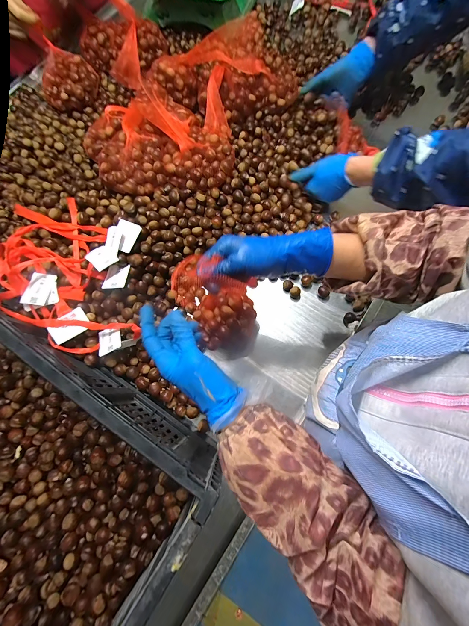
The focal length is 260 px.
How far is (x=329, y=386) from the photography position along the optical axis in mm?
379

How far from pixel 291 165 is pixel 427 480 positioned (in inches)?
23.94

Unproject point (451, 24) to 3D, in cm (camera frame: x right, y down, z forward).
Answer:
(39.9, -53.2, 48.0)

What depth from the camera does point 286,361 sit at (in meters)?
0.751

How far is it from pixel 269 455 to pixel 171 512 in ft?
0.822

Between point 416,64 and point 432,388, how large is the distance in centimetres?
88.2

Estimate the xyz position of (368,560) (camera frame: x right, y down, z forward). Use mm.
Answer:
(108, 199, 209)

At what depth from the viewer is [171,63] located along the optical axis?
0.564 meters

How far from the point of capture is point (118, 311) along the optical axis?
19.77 inches

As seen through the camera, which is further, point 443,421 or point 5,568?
point 5,568

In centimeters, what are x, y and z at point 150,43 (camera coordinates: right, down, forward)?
(-20.4, -65.7, 63.7)

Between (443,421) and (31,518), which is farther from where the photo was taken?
(31,518)

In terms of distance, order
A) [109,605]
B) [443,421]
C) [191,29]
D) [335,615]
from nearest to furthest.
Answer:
[443,421] < [335,615] < [109,605] < [191,29]

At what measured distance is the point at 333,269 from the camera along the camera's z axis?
327 mm

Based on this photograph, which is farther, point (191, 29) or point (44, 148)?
point (191, 29)

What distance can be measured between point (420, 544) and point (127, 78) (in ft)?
3.265

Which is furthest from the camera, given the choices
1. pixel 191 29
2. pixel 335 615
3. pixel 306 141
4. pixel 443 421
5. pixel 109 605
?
pixel 191 29

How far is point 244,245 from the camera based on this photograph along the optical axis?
0.298 meters

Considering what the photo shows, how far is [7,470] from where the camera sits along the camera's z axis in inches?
16.66

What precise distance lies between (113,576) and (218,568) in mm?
159

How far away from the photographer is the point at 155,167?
1.791ft

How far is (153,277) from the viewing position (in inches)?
20.67

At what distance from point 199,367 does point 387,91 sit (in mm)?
836
